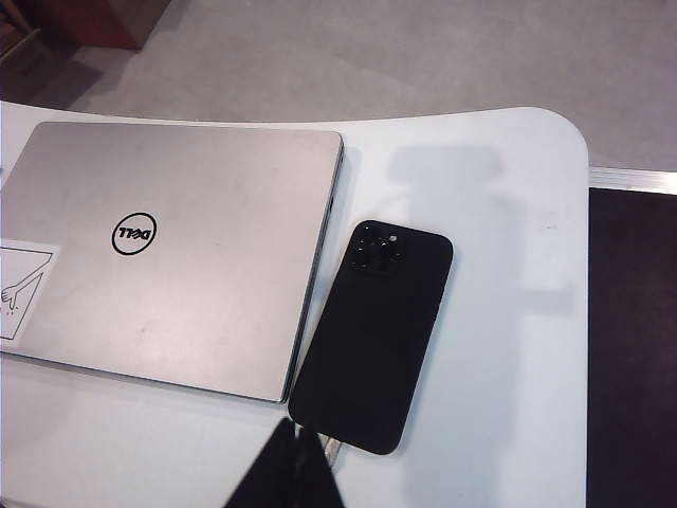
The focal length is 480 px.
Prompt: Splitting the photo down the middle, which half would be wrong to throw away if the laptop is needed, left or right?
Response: Left

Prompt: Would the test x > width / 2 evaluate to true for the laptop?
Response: No

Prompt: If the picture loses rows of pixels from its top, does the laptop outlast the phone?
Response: No

